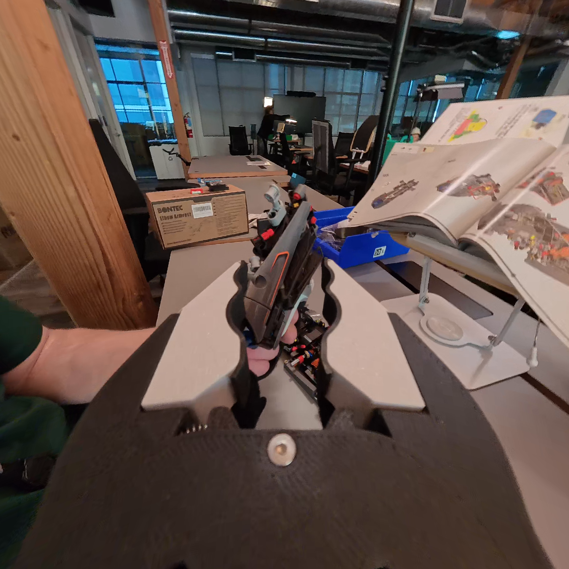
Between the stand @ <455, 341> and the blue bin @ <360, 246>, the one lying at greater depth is the blue bin.
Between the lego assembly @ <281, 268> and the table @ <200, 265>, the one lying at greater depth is the table.
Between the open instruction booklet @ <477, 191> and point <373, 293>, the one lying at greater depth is point <373, 293>.
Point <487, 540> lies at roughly 4 cm from the camera.
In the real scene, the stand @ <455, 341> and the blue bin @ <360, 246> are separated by 31 cm, point to point.
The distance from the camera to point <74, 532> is 4 cm.
